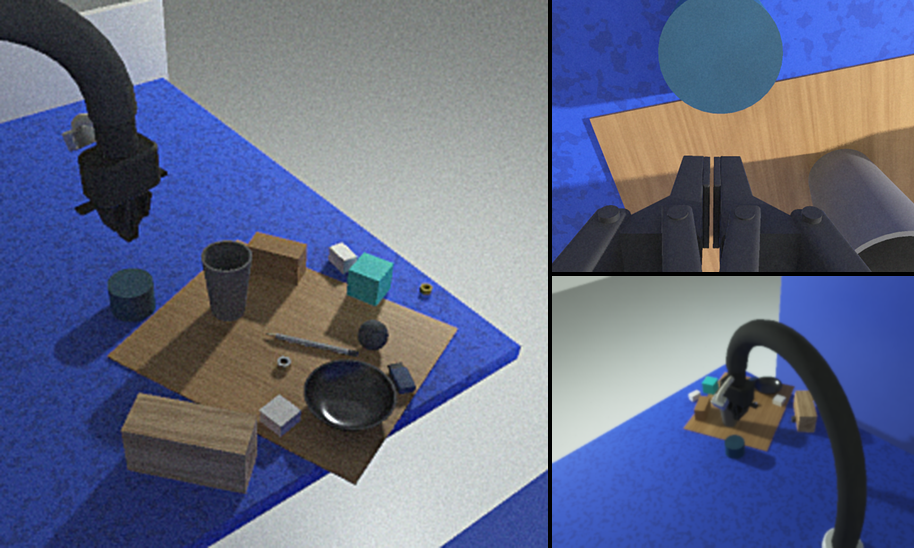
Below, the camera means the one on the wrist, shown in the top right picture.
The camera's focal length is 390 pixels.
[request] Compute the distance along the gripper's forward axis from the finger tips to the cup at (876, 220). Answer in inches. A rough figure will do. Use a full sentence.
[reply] The approach-axis offset between the TCP and the cup at (876, 220) is 2 in.
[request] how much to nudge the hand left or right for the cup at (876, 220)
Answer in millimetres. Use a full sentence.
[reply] The horizontal offset in the image from the tool tip to the cup at (876, 220) is 78 mm right.
